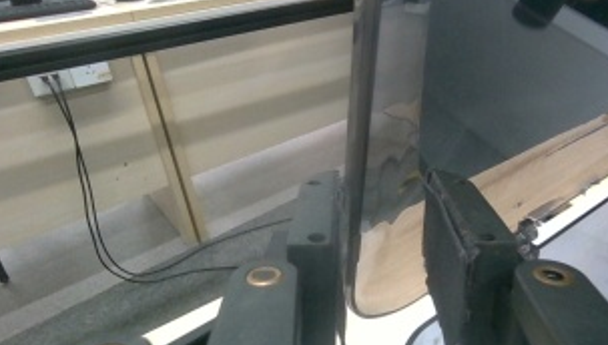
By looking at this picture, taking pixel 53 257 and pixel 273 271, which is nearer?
pixel 273 271

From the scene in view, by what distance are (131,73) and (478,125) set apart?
118.4 cm

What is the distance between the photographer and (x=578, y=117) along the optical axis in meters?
0.154

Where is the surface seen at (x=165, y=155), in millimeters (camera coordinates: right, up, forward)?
(-396, 48, 1298)

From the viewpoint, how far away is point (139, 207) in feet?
5.525

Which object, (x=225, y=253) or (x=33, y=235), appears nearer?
(x=33, y=235)

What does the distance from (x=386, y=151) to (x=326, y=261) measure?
0.031 metres

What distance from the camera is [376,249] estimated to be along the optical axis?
0.339 ft

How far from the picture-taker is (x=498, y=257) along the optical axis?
0.230ft

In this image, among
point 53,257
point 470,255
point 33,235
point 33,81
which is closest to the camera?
point 470,255

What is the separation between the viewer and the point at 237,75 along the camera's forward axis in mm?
1334

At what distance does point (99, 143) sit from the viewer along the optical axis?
1.176 metres

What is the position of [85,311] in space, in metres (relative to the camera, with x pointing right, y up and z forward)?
(-0.609, -0.391, 1.263)

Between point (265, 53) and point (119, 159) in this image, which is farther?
point (265, 53)

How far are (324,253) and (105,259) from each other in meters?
1.515

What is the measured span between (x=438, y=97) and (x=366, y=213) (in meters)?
0.031

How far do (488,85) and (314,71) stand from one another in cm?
139.1

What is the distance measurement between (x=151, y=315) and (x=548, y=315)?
1.299 metres

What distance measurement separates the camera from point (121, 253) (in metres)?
1.473

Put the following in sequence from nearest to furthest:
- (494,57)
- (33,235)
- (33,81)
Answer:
(494,57), (33,81), (33,235)

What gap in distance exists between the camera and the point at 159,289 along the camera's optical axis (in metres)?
1.301

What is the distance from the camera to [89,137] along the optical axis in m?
1.155

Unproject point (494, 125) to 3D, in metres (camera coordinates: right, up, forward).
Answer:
(0.054, 0.013, 0.120)
